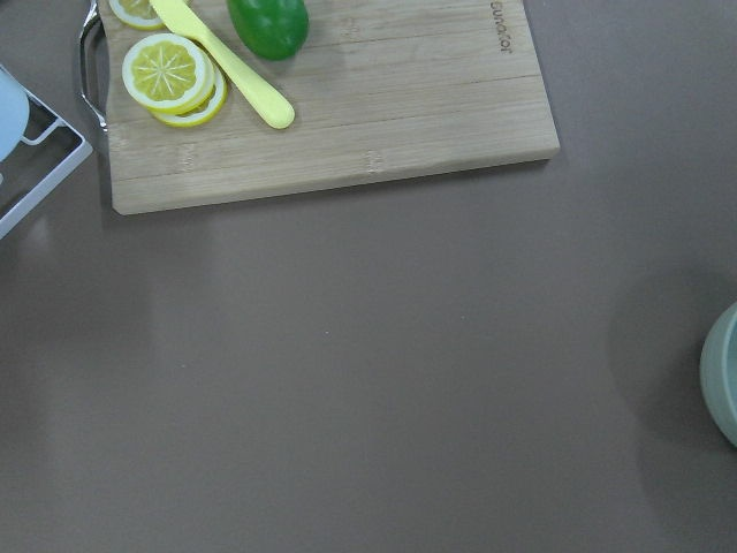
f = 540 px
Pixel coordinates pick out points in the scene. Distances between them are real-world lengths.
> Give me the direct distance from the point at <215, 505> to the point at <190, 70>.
0.296 metres
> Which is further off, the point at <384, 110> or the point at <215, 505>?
The point at <384, 110>
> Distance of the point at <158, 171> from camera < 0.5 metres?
Yes
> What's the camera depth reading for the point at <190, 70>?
0.376 metres
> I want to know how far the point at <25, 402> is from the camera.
0.350 metres
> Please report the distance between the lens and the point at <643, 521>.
0.369 metres
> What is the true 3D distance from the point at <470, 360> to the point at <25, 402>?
0.300 metres
